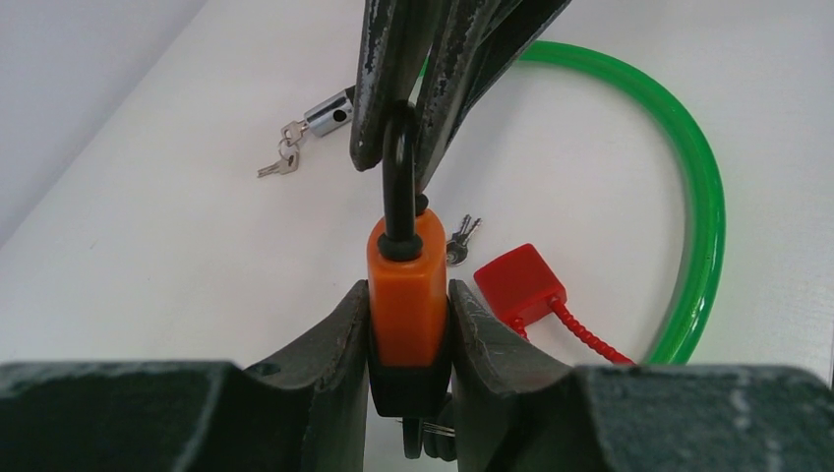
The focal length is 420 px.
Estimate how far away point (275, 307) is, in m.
0.272
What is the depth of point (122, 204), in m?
0.417
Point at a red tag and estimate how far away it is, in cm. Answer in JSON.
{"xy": [518, 281], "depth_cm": 19.6}
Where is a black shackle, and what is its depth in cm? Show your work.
Location: (398, 167)
Opposite edges: (400, 100), (400, 261)
Apparent size = 261 − 100 = 161 px
Actual size ≈ 3.5 cm
Depth = focal length × actual size / apparent size = 420 × 3.5 / 161 = 9.1 cm
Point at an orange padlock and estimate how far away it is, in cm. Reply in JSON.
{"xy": [405, 260], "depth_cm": 9.4}
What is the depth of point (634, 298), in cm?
19.0
